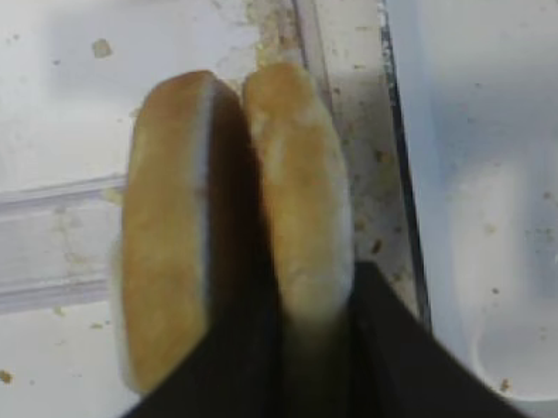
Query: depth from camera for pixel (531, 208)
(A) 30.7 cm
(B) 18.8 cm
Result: (B) 18.8 cm
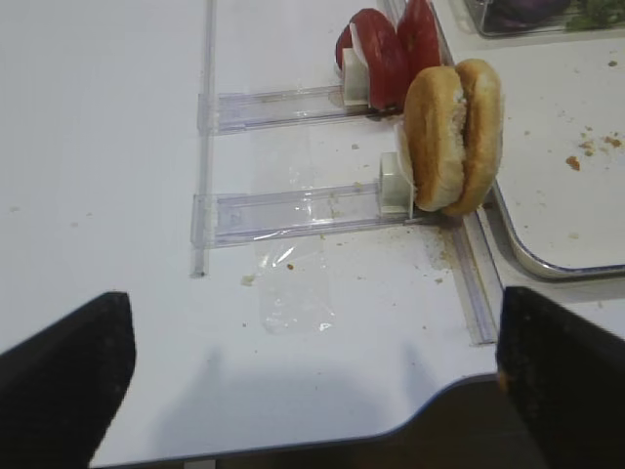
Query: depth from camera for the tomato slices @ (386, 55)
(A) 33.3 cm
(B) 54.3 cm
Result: (A) 33.3 cm
